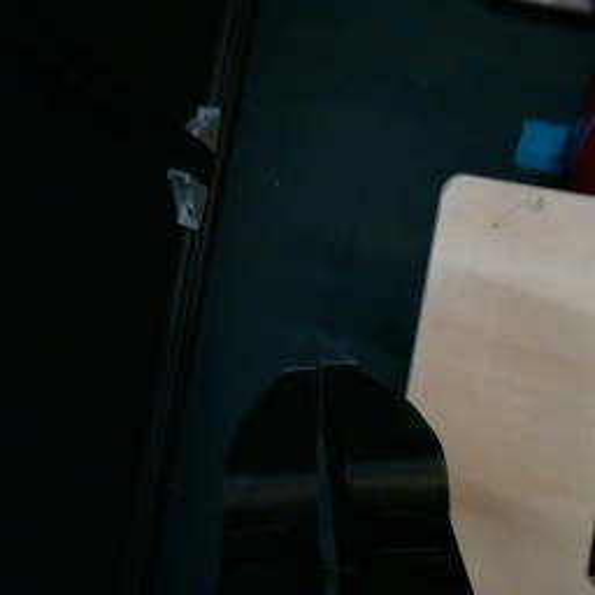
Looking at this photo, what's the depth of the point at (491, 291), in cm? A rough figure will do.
roughly 17 cm
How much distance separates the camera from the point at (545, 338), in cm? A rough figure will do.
roughly 17 cm
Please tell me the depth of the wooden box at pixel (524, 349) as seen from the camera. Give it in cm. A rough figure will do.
roughly 17 cm
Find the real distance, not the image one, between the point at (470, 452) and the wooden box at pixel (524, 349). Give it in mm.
roughly 44 mm
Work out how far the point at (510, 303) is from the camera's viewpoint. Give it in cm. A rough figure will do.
roughly 17 cm
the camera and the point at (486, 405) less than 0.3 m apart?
yes
